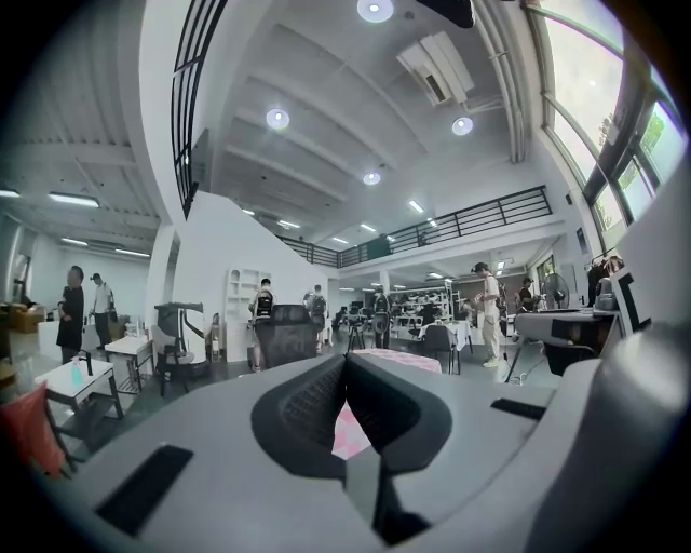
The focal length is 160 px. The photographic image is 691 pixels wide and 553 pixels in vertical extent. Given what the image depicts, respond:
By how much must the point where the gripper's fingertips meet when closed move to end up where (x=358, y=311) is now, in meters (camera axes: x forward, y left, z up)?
(11.417, -1.089, -2.753)

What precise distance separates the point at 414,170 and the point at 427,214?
3.442m

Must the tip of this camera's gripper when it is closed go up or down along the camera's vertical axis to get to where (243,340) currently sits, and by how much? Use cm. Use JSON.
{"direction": "down", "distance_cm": 152.6}

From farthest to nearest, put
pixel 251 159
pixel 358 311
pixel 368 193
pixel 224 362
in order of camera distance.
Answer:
1. pixel 358 311
2. pixel 368 193
3. pixel 251 159
4. pixel 224 362

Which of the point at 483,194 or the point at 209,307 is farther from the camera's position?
the point at 483,194

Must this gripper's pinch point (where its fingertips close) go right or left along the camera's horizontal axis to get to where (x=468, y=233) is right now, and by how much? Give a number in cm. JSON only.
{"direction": "right", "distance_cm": 404.0}

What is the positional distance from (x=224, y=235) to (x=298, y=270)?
2401 millimetres

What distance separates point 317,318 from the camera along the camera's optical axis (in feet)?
15.090

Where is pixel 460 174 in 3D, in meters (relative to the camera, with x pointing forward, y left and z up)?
(5.866, -5.329, 4.493)

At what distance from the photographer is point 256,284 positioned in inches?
159.21

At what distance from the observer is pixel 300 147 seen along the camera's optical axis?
17.773ft

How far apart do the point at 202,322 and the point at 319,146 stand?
22.291ft

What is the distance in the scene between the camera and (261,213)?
29.938ft

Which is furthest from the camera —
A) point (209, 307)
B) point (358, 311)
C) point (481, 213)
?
point (358, 311)

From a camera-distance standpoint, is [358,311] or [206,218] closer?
[206,218]

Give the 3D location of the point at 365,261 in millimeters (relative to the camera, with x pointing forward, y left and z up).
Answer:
(7209, -967, 480)

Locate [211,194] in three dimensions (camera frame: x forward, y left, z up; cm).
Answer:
(354.5, 367.3, 215.7)

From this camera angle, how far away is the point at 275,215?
950.6 cm

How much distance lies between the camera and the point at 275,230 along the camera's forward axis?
10807 millimetres

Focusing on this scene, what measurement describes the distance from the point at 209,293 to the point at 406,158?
8.251 meters

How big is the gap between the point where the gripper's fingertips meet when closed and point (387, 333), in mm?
4356

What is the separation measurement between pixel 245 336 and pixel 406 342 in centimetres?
504.3

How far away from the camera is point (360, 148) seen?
5.560 metres

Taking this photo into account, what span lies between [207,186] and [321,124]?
4.906 meters

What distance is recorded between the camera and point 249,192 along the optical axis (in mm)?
7382

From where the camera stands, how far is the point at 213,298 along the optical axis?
11.011 feet

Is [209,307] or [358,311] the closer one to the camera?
[209,307]
